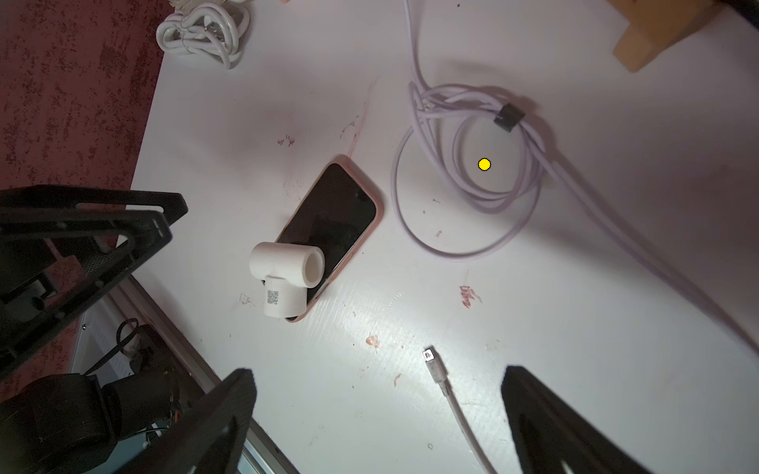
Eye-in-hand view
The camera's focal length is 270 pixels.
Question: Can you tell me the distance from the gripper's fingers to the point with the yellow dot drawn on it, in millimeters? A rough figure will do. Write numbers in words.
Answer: One hundred sixty-seven millimetres

